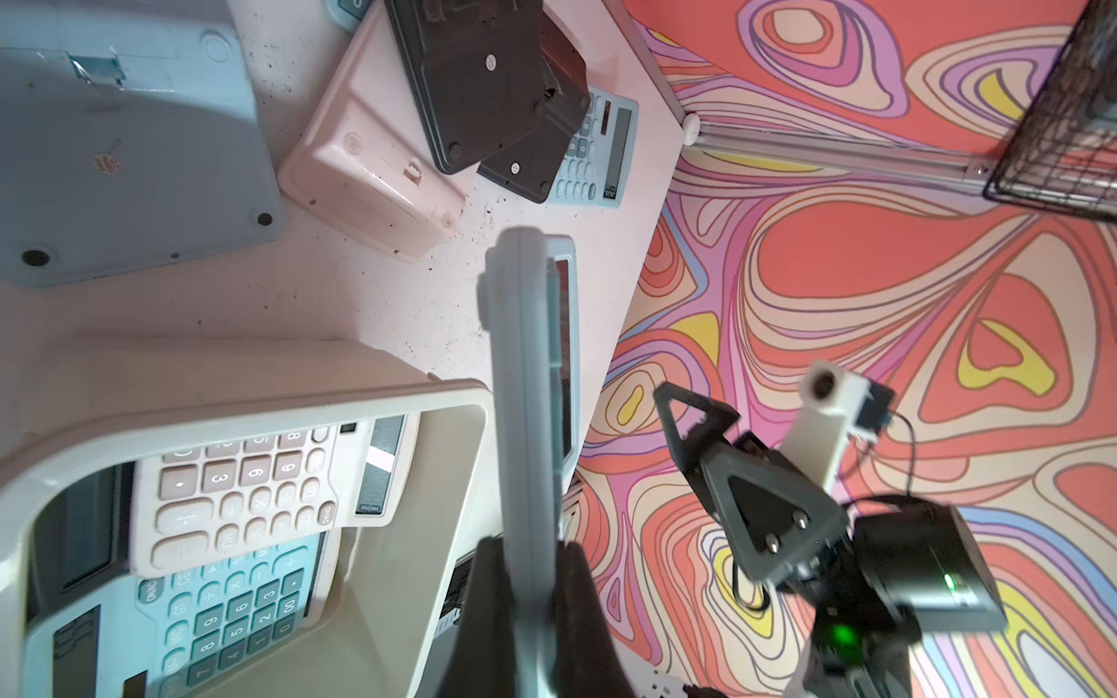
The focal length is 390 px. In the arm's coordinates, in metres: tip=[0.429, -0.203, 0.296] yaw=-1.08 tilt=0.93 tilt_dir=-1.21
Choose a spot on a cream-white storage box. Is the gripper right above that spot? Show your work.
Cream-white storage box: at (241, 410)
Going straight down, the gripper lands at: (192, 274)
Error right in the picture ≈ -0.025 m, after correcting for the viewing angle (in raw pixels, the point is right of the landing spot)
Error up in the picture ≈ -0.009 m
Picture right, in the arm's axes = (cos(yaw), sin(yaw)) = (cos(-1.08), sin(-1.08)) = (0.471, -0.882)
Picture up, in the arm's axes = (-sin(yaw), cos(yaw)) = (0.882, 0.471)
Move = error right · picture right + error up · picture up = -0.025 · (0.471, -0.882) + (-0.009) · (0.882, 0.471) = (-0.020, 0.018) m
Goal = tip + move = (0.429, -0.203) + (-0.020, 0.018) = (0.409, -0.185) m
Distance to move = √((-0.020)² + 0.018²) = 0.027 m
Lined up (within 0.02 m)? 0.027 ≥ 0.02, so no
